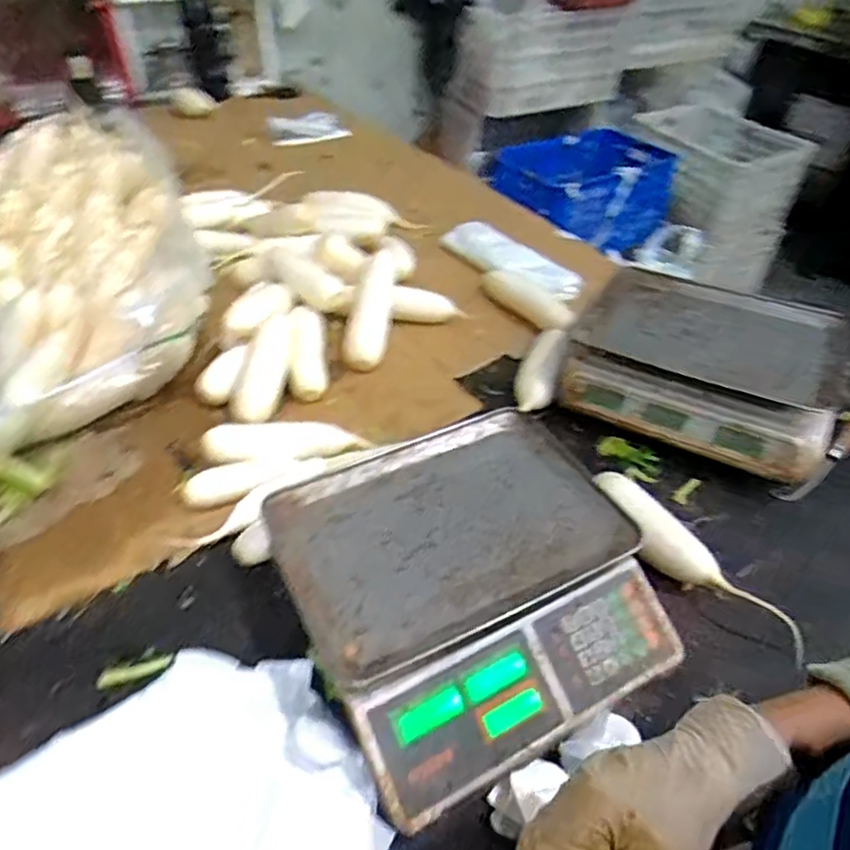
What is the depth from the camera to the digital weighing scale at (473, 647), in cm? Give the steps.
Opposite edges: (403, 444), (549, 749)
Real size parallel to the image plane ≈ 35.0 cm
Size in the image = sqrt((549 - 403)^2 + (749 - 444)^2) = 338 px
Focal length ≈ 620 px
Depth = focal length * real size / size in the image = 620 * 35.0 / 338 = 64.2 cm
